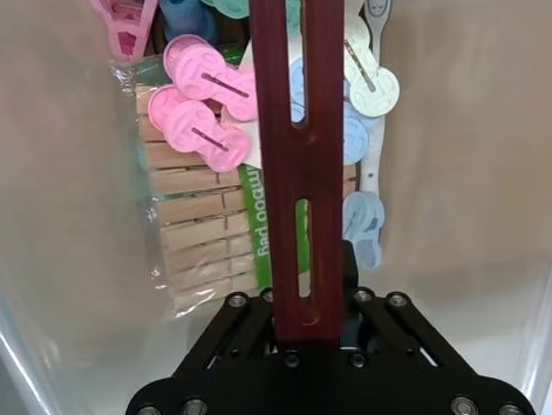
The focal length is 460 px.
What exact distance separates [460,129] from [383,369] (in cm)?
21.8

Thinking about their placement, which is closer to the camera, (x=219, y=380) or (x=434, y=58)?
(x=219, y=380)

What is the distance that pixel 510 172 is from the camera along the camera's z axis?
12.37 inches

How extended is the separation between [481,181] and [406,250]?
71 mm

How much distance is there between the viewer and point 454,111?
0.289 m

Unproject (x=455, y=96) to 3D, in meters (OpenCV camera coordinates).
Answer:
(0.112, -0.069, 0.284)

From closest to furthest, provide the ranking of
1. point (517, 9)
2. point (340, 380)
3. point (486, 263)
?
point (340, 380), point (517, 9), point (486, 263)

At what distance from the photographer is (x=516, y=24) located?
0.266 m

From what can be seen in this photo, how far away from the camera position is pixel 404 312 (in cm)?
14.8

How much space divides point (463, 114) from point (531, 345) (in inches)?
8.11

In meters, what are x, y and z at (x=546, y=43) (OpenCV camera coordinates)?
(0.163, -0.099, 0.273)

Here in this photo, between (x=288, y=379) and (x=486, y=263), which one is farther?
(x=486, y=263)

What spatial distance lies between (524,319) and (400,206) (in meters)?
0.158

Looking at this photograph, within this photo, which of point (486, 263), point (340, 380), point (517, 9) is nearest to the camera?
point (340, 380)

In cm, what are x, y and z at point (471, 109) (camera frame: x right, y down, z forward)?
(12.4, -6.2, 28.9)

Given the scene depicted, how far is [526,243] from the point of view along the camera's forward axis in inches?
13.55

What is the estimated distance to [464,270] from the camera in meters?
0.352

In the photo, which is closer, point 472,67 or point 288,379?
point 288,379

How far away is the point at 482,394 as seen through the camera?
0.112 m

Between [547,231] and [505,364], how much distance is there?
0.120 meters

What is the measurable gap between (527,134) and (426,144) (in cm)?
7.0

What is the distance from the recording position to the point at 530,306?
1.205 ft

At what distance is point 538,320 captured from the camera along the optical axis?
36.3 cm
